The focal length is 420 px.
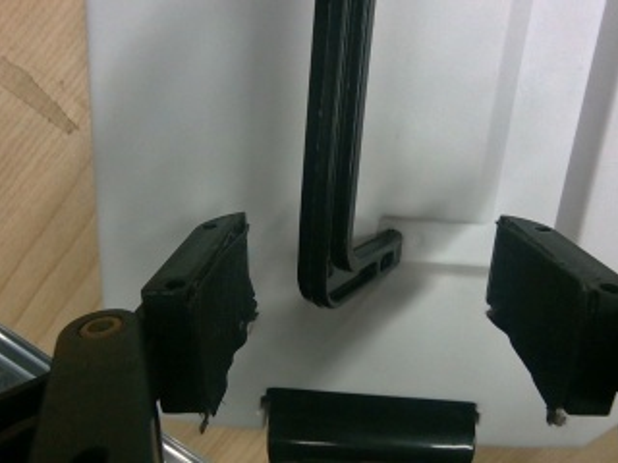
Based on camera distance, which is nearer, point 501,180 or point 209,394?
point 209,394

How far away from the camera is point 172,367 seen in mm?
72

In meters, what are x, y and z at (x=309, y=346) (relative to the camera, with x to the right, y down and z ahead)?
(0.000, 0.038, 0.137)

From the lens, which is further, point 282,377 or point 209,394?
point 282,377

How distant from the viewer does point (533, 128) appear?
4.63 inches

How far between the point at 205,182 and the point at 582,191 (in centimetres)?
11.1

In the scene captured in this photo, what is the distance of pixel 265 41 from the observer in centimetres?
11.5

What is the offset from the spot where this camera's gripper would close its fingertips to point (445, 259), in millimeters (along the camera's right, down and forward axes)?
(26, 1, 16)

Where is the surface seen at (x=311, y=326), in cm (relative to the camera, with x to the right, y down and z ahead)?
(0.1, 3.1, 13.5)

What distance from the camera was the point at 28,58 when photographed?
143mm

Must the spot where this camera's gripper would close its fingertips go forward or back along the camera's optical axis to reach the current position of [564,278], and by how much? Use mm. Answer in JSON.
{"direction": "back", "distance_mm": 41}

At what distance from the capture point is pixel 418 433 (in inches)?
5.28

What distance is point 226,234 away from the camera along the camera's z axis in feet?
0.298

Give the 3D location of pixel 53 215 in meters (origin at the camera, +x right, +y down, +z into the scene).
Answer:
(-0.093, -0.006, 0.157)

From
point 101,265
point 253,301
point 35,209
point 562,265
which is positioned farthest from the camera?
point 35,209

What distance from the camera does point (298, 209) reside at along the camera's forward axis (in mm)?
126

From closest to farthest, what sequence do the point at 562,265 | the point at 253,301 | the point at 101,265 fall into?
the point at 562,265, the point at 253,301, the point at 101,265

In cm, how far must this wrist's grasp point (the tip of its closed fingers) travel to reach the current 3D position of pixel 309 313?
3.2

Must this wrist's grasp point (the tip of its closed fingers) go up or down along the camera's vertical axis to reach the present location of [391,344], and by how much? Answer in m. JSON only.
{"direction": "down", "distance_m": 0.029}

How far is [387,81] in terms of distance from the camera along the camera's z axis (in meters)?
0.115

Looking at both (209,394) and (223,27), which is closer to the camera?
(209,394)

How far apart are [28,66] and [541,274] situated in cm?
16.6

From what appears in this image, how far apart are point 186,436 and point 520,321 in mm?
148

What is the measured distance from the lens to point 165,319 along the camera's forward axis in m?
0.070

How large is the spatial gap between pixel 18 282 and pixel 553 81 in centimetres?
19.6

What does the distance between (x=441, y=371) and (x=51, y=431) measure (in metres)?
0.116
